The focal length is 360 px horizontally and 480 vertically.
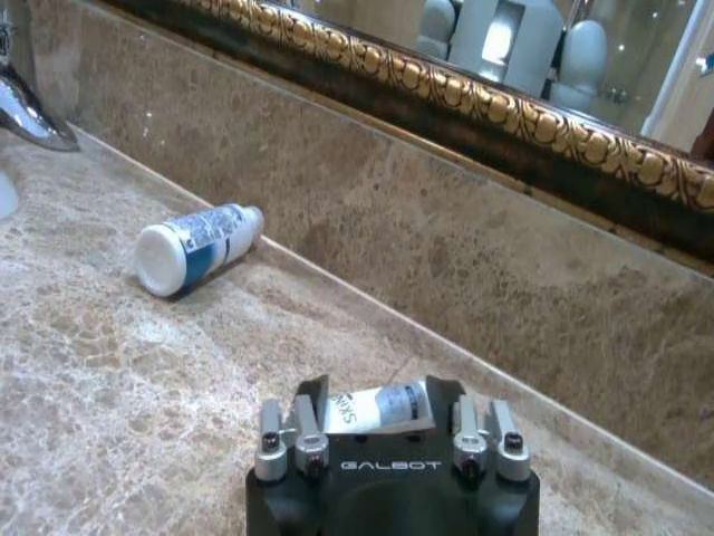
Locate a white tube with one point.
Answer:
(374, 405)

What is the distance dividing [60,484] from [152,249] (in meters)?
0.135

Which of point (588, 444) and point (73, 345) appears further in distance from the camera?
point (588, 444)

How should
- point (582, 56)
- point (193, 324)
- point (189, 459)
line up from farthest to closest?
point (582, 56)
point (193, 324)
point (189, 459)

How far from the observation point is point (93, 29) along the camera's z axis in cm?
45.7

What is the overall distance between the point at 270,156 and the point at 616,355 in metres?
0.355

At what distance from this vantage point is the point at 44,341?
0.625ft

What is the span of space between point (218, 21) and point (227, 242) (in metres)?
0.208

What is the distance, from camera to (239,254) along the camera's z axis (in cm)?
32.2

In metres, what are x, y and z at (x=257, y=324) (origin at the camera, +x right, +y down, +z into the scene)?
(-0.077, 0.028, 0.271)

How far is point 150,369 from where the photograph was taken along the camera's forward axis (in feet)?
0.658

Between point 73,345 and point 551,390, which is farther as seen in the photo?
point 551,390

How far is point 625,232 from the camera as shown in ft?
0.950

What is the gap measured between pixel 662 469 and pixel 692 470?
24 millimetres

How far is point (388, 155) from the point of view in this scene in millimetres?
347

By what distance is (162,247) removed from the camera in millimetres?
248

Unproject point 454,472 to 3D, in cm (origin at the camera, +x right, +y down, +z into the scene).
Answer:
(3.3, 5.1, 12.4)

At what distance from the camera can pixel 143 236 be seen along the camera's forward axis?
0.813 ft
